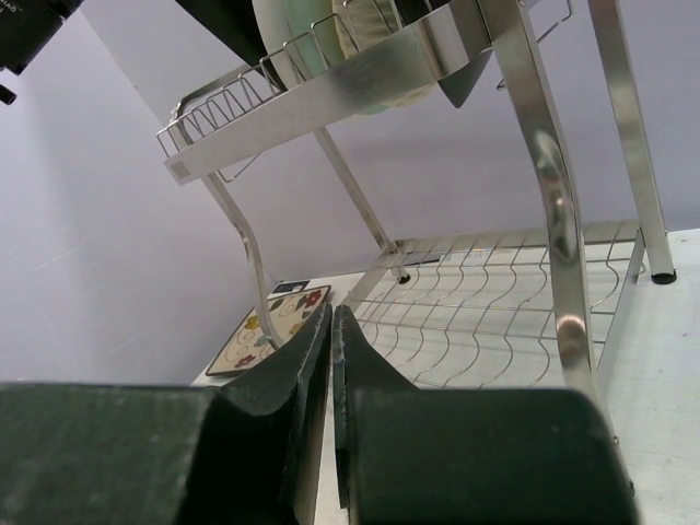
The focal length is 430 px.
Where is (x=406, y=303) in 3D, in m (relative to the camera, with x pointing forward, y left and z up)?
(0.689, -0.090, -0.056)

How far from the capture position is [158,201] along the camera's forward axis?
2.849 ft

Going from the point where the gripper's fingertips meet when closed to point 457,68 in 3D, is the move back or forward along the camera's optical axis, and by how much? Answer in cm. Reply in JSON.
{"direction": "forward", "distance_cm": 7.1}

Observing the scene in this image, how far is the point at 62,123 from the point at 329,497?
901 mm

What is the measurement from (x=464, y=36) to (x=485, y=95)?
0.383 meters

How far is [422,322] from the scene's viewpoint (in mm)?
628

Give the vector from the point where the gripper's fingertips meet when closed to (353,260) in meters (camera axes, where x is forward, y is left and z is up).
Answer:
(0.733, -0.013, 0.033)

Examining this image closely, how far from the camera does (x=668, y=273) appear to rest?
0.475 m

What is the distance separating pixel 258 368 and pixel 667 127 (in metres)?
0.581

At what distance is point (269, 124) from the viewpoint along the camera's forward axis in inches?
12.50

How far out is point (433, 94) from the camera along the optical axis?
59.5 cm

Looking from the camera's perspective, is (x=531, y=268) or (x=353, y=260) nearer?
(x=531, y=268)

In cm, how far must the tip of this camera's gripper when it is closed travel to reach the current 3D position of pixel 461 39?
16.2

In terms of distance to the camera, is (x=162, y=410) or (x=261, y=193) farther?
(x=261, y=193)

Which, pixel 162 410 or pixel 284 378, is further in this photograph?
pixel 284 378

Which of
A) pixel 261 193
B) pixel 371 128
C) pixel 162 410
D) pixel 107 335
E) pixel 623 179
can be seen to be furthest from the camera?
pixel 261 193

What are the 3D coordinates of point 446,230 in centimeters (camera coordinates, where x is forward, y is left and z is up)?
(72.4, -16.3, 6.5)

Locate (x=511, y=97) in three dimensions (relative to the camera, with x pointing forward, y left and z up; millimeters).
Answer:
(243, -92, 98)

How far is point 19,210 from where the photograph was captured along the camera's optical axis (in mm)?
692

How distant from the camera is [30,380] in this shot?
681 millimetres

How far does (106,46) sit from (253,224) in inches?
17.43

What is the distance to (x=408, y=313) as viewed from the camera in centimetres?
66.5

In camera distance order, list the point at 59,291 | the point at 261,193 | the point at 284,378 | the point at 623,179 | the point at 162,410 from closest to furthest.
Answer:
the point at 162,410 < the point at 284,378 < the point at 623,179 < the point at 59,291 < the point at 261,193

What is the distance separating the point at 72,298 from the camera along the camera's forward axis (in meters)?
0.738

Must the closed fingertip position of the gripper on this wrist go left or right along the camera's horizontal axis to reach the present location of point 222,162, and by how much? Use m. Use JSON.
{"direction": "left", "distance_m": 0.109}

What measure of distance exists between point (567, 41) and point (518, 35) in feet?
1.098

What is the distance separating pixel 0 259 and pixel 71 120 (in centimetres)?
27.4
